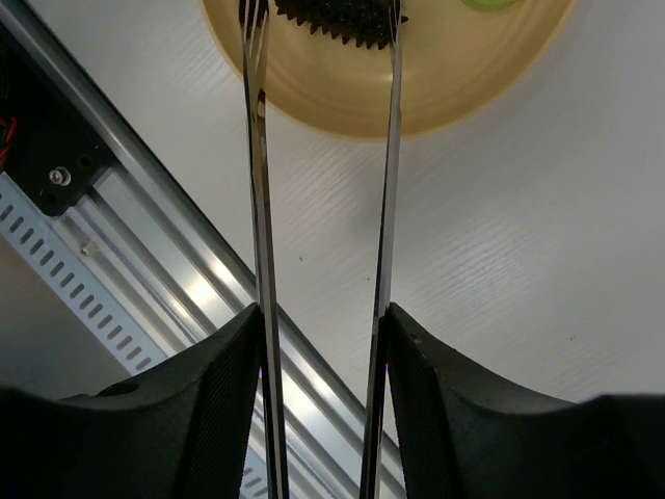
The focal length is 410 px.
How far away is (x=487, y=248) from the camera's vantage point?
0.829 feet

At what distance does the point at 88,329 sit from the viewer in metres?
0.317

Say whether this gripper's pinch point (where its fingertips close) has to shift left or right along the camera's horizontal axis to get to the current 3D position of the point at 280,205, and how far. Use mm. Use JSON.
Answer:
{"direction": "left", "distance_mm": 31}

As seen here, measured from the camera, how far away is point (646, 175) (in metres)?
0.227

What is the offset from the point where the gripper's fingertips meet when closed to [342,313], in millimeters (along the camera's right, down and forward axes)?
(10, 21, 132)

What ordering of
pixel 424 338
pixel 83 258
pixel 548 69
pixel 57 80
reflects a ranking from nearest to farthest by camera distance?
1. pixel 424 338
2. pixel 548 69
3. pixel 57 80
4. pixel 83 258

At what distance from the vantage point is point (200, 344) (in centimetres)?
10.1

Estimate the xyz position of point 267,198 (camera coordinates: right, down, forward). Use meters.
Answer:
(-0.044, -0.037, 0.274)

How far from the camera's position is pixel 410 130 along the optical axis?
0.221 meters

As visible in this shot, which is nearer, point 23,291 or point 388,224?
point 388,224

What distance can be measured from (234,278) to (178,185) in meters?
0.075

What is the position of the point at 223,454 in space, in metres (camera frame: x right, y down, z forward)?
(-0.024, 0.044, 0.088)

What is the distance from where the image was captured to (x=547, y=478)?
4.4 cm

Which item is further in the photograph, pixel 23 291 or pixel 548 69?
pixel 23 291

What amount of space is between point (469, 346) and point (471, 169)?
4.59 inches

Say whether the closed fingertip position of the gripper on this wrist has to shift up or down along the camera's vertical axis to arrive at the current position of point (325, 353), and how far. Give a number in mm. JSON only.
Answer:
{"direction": "down", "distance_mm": 52}

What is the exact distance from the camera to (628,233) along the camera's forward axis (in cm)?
23.7

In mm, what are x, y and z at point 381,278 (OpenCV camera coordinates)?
(32, 16, 268)

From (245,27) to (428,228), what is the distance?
0.158m

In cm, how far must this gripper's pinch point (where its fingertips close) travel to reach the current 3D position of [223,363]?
6.2

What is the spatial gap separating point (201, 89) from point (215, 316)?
15.5 cm

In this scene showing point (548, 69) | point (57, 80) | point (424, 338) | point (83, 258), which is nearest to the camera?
point (424, 338)

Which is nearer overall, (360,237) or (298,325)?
(360,237)

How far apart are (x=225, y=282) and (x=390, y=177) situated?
0.136 metres

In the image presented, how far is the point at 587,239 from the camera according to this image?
242 mm

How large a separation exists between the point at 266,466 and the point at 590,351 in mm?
251

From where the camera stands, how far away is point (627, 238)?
0.780 feet
